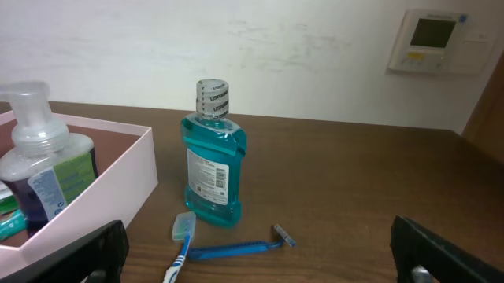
Compared with the jaws, the blue plastic razor at pixel x=198, y=254 is off to the left.
To line the gripper up with the bottle at pixel x=214, y=137, it needs to move 3.6cm left.
The forward offset of the bottle at pixel x=214, y=137 from the gripper's fingertips along the gripper's pointing direction is 15.7cm.
To line up on the blue plastic razor at pixel x=198, y=254, the camera view shows the gripper should go down.
The blue plastic razor at pixel x=198, y=254 sits 26.8cm from the camera.
